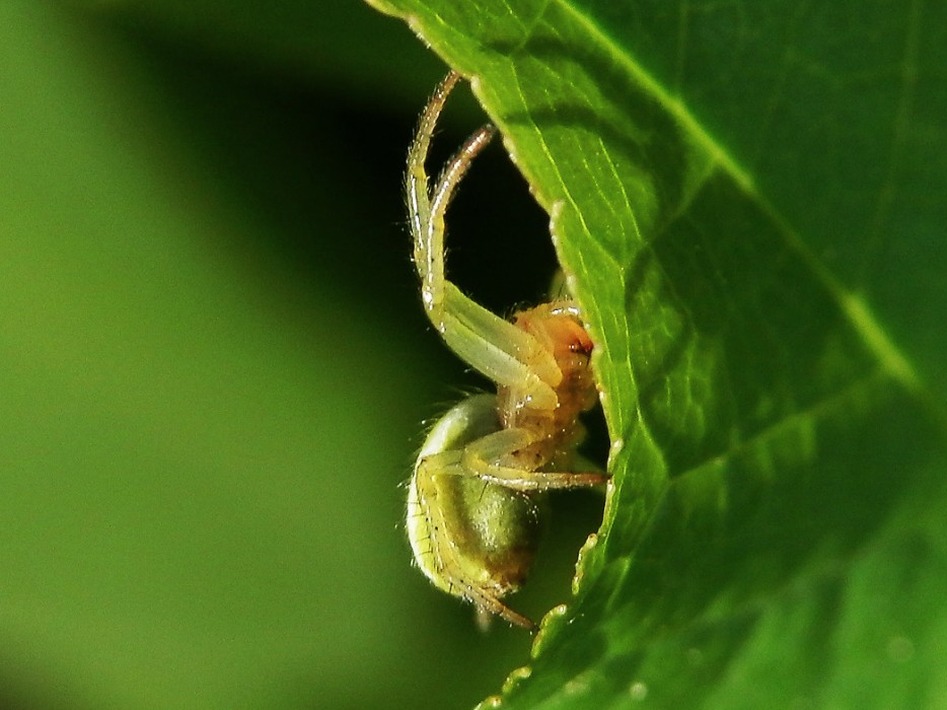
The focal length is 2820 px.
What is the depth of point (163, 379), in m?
0.071
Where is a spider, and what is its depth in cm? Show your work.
Pixel: (502, 424)
Endpoints: (454, 73), (513, 623)
Apparent span = √((513 - 454)² + (623 - 73)²) = 553 px
Actual span ≈ 1.2 cm
Depth = focal length · actual span / apparent span = 2820 · 1.2 / 553 = 6.1 cm
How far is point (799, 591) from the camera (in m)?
0.044
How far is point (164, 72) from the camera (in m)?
0.068
